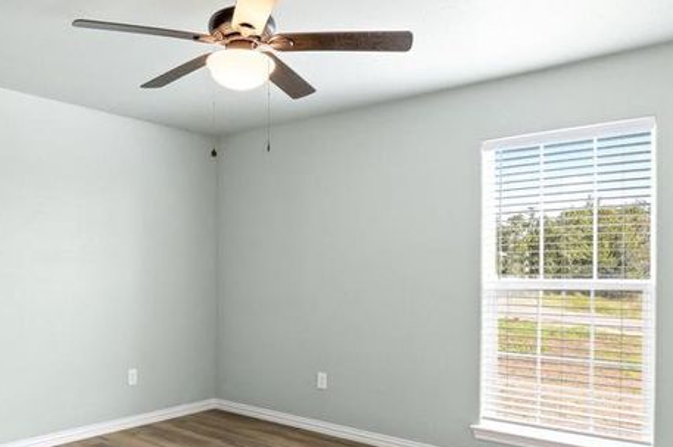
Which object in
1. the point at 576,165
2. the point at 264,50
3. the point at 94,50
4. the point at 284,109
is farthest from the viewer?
the point at 284,109

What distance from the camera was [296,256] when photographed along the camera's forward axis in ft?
16.2

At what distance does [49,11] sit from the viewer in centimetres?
277

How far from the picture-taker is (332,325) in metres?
4.72

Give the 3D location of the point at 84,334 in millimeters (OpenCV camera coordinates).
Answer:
(-1888, 830, 4289)

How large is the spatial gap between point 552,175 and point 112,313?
3.19 m

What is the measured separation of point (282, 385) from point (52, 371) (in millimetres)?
1834

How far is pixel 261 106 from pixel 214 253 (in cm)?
155

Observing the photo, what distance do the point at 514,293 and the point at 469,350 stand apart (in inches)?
18.1

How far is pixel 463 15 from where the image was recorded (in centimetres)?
312

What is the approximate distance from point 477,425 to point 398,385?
0.60 m

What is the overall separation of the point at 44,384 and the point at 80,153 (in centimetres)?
171

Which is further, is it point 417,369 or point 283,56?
point 417,369

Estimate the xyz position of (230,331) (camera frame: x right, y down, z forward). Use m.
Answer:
(-0.96, 0.97, 5.31)

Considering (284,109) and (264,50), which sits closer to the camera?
(264,50)

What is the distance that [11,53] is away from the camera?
326 cm

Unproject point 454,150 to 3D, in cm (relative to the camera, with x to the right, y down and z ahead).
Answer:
(73, -46, 427)

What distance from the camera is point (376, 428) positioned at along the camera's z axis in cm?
442

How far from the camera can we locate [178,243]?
5128mm

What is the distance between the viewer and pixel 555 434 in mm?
3810

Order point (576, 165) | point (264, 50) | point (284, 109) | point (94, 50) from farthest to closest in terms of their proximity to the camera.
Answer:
point (284, 109)
point (576, 165)
point (94, 50)
point (264, 50)

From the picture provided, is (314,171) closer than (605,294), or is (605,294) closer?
(605,294)

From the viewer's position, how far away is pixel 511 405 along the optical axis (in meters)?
4.00
